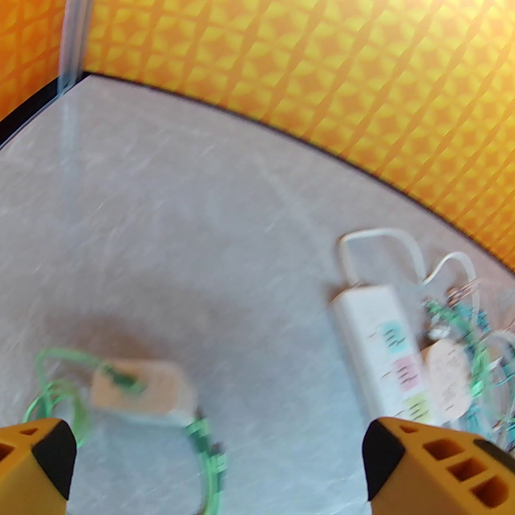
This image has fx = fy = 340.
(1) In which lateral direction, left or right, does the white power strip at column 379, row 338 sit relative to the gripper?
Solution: The white power strip at column 379, row 338? right.
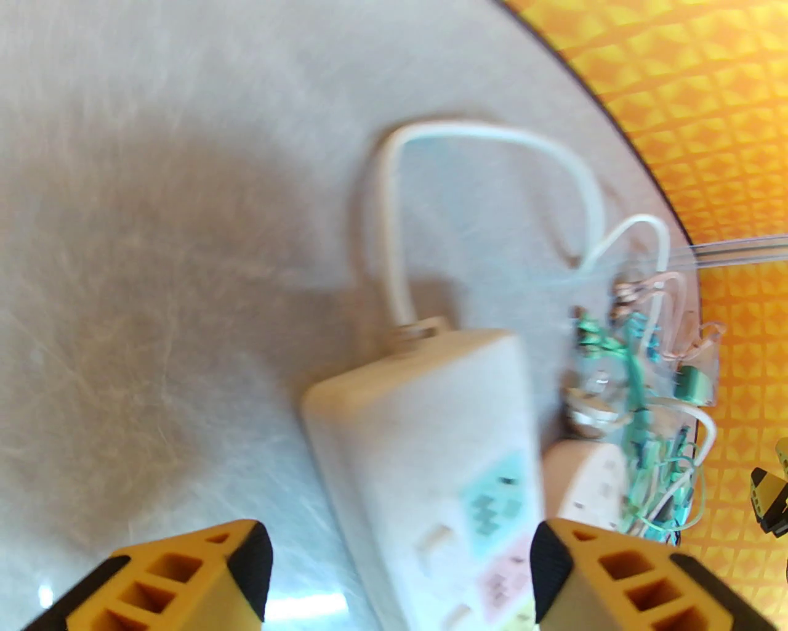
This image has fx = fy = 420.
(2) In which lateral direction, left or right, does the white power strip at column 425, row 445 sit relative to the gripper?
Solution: The white power strip at column 425, row 445? right.
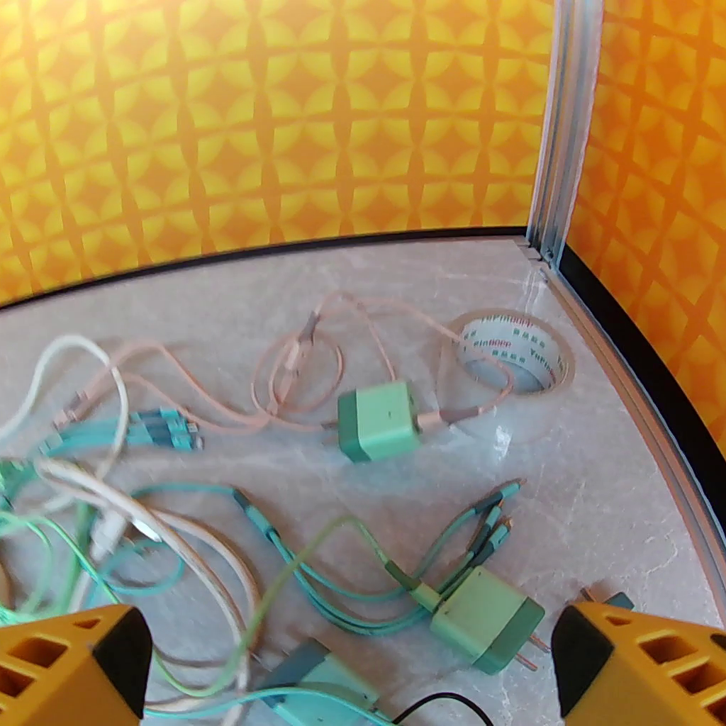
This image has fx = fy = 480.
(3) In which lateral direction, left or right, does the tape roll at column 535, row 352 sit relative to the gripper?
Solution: The tape roll at column 535, row 352? right.
